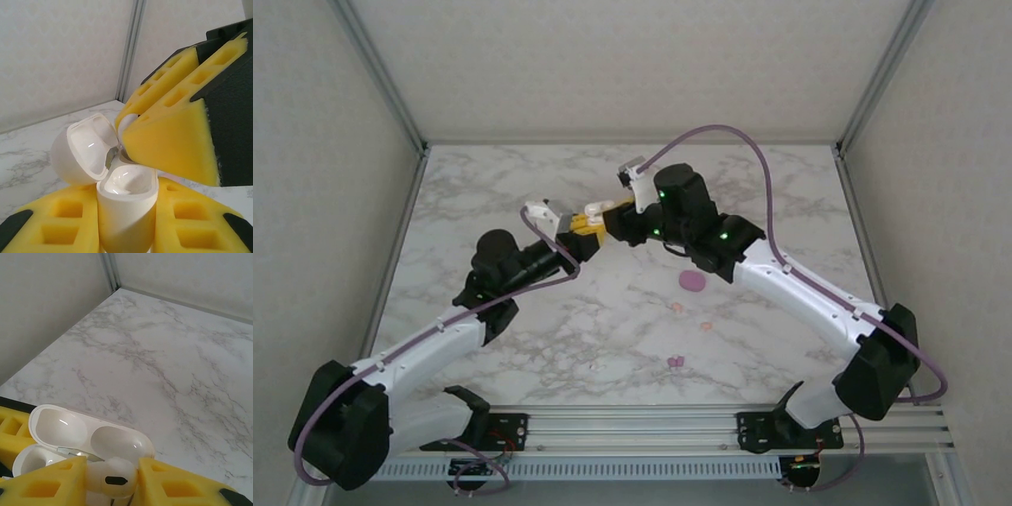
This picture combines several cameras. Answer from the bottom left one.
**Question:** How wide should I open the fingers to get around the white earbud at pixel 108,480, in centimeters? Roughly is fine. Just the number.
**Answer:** 2

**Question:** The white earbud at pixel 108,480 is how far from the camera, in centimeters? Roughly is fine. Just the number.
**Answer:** 8

